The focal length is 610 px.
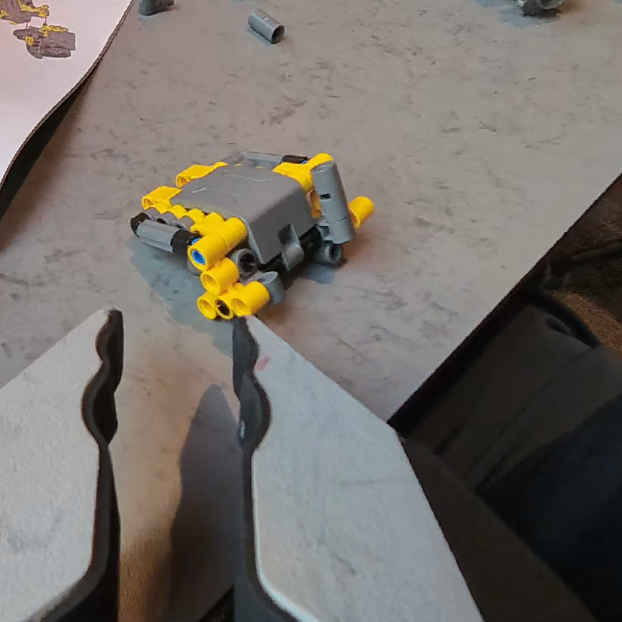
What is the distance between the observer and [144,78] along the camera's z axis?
0.247m

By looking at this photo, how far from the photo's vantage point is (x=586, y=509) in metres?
0.220

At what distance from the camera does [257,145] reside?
0.238m

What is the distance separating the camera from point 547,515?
9.19 inches

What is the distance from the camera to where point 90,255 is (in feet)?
0.601

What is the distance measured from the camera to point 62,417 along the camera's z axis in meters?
0.090

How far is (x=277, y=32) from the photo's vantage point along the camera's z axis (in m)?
0.283
